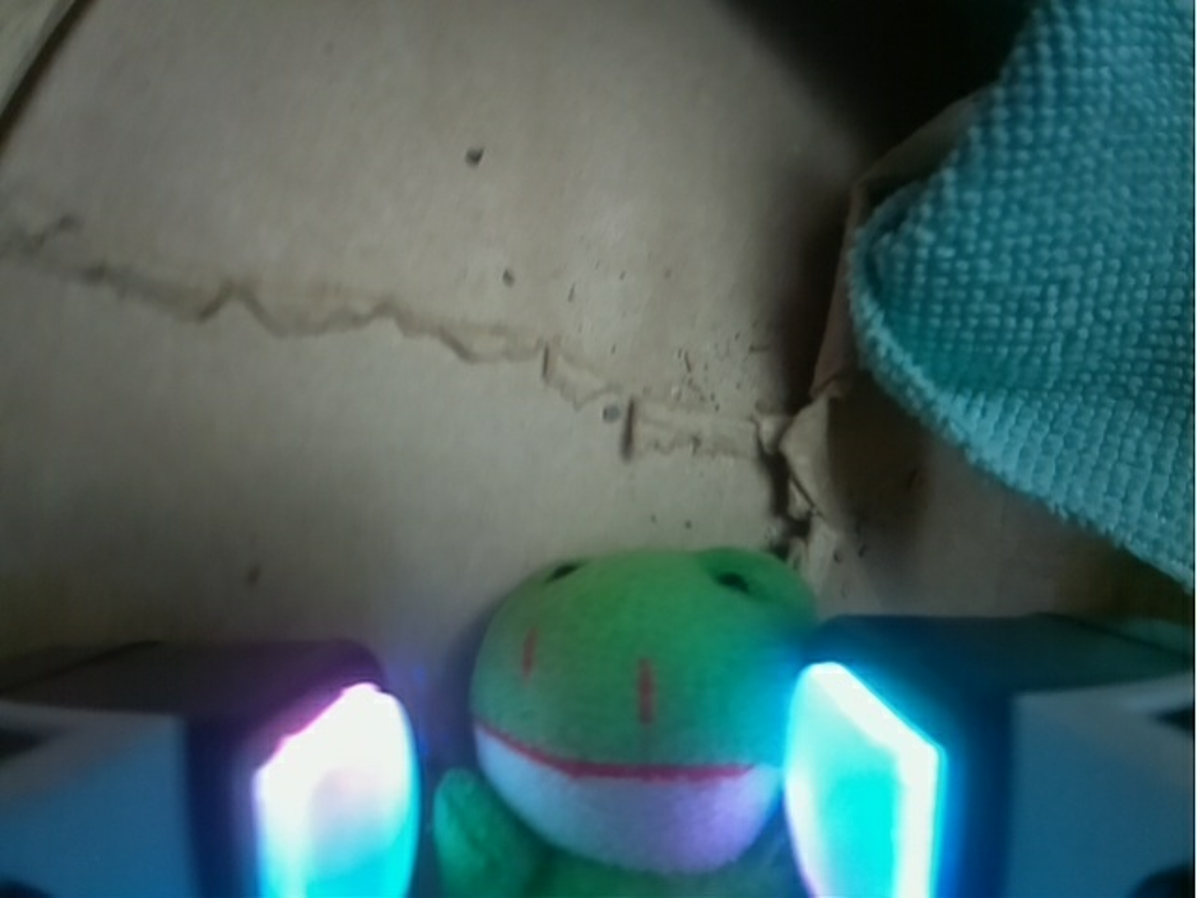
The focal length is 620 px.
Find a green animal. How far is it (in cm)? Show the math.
Position in the image: (633, 674)
Edges: (475, 724), (786, 724)
Apparent size = 786 − 475 = 311 px
Physical size ≈ 3.5 cm
Depth = focal length × physical size / apparent size = 620 × 3.5 / 311 = 7.0 cm
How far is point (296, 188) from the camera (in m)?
0.07
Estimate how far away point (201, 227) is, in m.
0.07
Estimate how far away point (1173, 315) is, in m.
0.07
